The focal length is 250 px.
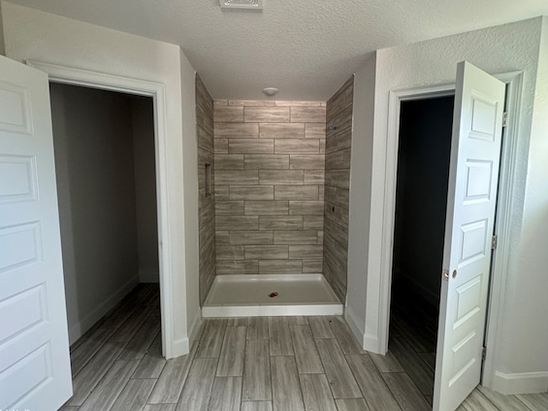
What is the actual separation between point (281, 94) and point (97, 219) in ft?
8.11

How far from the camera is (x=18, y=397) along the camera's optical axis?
4.37 ft

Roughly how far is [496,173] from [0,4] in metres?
3.06

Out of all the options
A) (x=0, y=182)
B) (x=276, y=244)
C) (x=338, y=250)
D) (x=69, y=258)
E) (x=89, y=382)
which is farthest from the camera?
(x=276, y=244)

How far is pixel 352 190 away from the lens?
2.42 metres

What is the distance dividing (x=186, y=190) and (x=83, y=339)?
1676 millimetres

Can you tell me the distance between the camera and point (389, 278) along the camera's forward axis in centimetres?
205

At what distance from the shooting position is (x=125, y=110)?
9.87ft

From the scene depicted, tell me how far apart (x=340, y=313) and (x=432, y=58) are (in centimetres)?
244

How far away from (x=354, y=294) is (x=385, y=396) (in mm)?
815

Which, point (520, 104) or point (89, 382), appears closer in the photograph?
point (520, 104)

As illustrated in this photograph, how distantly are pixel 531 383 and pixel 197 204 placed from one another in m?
2.84

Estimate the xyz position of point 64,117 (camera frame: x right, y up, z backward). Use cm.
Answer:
(-181, 76, -206)

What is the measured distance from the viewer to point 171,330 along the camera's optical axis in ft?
6.57

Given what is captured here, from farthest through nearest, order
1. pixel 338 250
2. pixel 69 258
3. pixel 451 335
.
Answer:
pixel 338 250
pixel 69 258
pixel 451 335

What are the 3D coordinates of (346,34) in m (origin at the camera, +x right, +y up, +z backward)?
(0.49, 1.16, -1.63)

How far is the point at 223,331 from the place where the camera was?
243 cm

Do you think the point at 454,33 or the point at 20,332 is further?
the point at 454,33

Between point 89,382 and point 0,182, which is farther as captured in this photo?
point 89,382

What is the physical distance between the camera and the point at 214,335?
236 cm

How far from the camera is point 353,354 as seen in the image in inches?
84.0

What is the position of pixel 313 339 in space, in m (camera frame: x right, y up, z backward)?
(0.36, -1.22, -2.33)

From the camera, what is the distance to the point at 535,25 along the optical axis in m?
1.45
